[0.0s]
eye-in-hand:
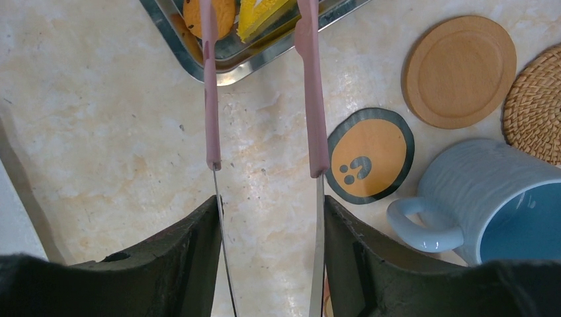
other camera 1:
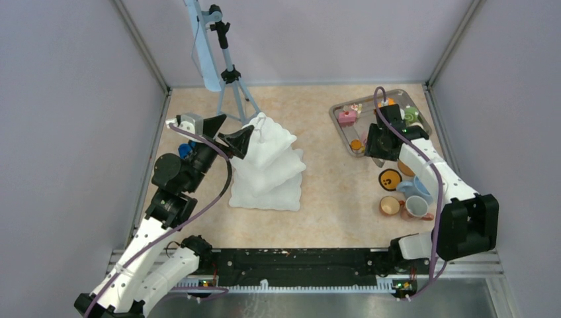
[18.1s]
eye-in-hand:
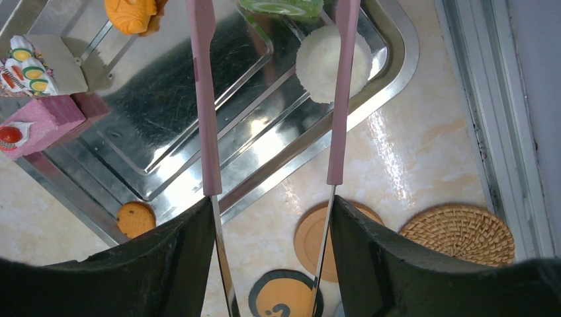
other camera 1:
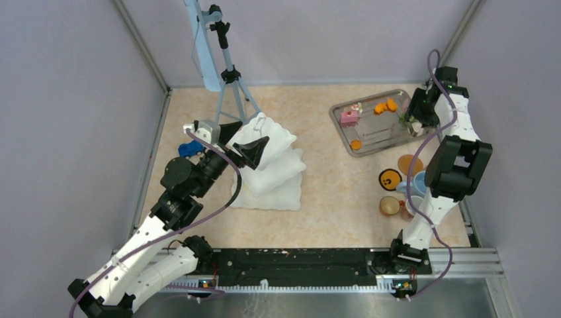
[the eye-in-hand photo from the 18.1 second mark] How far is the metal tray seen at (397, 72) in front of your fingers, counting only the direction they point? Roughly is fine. 107 mm
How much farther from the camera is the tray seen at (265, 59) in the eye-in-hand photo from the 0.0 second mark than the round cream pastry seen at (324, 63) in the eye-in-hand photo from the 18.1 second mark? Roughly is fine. 32 mm
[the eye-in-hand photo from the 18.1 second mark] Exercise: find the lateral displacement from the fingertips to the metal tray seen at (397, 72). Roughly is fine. right: 92 mm
